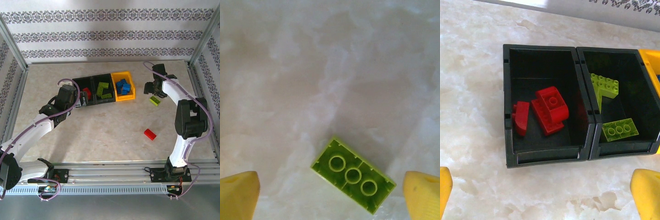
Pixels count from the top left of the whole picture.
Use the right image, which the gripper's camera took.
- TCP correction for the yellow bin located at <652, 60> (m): 0.211 right / 0.011 up
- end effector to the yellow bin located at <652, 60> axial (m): 0.278
